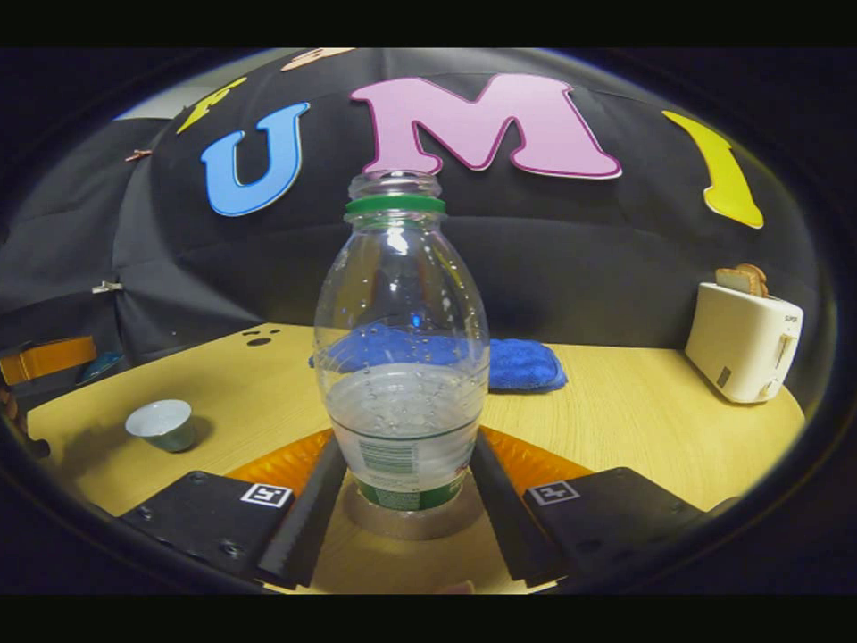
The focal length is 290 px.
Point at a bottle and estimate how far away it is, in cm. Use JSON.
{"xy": [398, 324], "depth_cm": 9.0}
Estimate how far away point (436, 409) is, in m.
0.097
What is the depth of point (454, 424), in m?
0.101
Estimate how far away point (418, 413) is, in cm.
9.7
